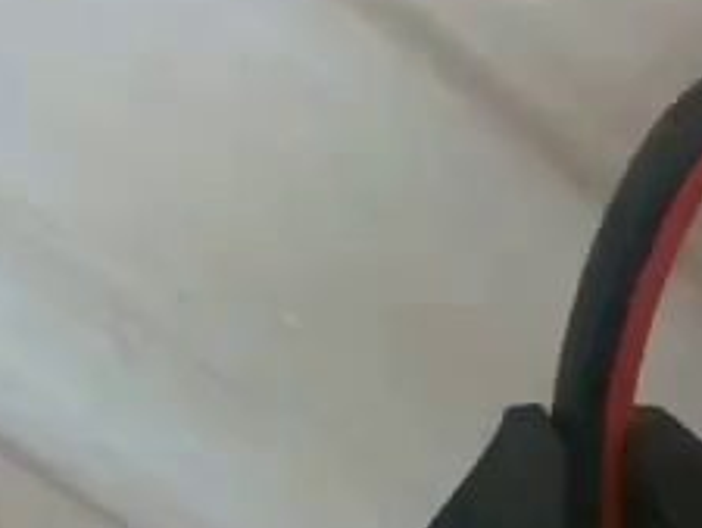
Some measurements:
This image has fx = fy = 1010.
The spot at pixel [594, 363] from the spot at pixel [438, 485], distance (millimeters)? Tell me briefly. ~53 mm
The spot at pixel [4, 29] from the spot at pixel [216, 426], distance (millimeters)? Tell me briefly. ~60 mm
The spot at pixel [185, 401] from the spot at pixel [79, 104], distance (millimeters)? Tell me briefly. ~42 mm
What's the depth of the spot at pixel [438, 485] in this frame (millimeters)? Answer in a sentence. I'd say 143 mm.
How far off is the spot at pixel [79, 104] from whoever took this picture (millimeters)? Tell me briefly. Estimated at 140 mm.
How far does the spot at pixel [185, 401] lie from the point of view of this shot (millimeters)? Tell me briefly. Estimated at 146 mm.
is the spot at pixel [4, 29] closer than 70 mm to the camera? no
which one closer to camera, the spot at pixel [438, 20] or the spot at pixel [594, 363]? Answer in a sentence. The spot at pixel [594, 363] is the nearer one.
